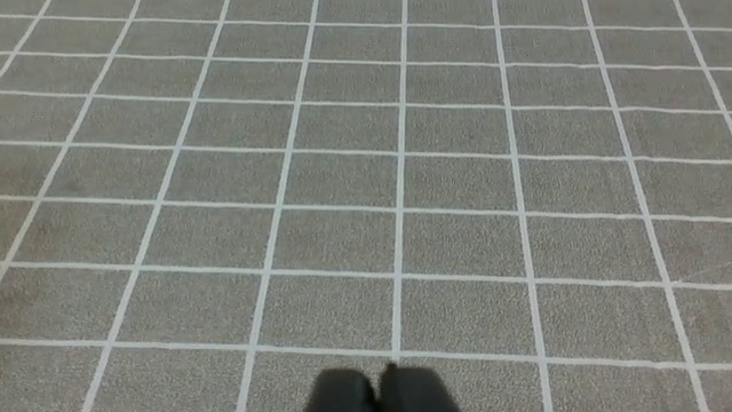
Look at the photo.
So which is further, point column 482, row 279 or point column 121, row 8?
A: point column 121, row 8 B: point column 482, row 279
A
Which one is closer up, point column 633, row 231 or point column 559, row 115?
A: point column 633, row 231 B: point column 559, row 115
A
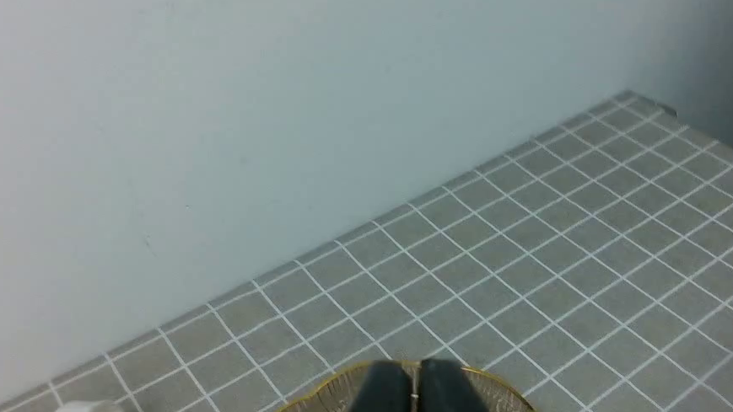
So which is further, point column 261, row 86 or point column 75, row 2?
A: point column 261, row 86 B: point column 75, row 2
A
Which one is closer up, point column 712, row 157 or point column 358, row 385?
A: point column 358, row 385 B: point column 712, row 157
A
